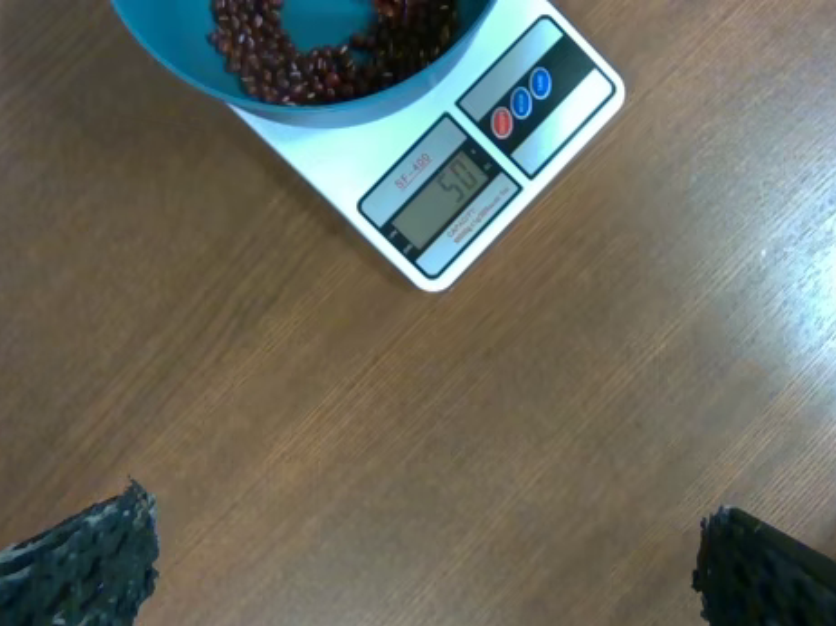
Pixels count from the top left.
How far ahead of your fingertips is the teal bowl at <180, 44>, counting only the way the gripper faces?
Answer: 20.9 centimeters
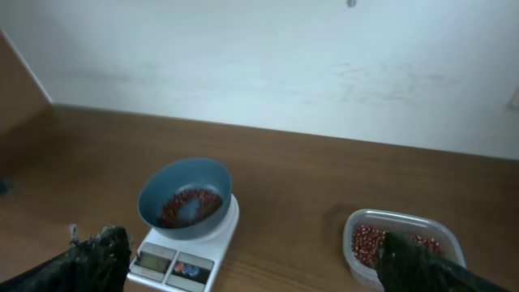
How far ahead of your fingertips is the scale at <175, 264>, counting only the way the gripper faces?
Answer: 25.0 centimeters
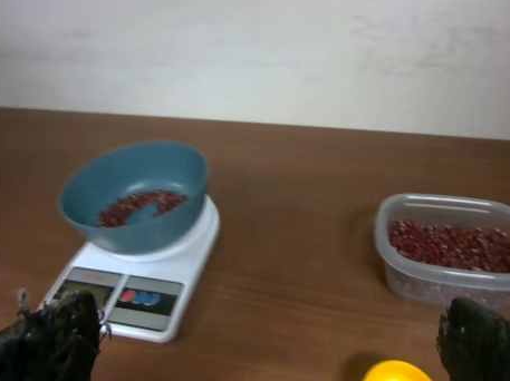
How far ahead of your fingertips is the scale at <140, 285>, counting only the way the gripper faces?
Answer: 24.1 centimeters
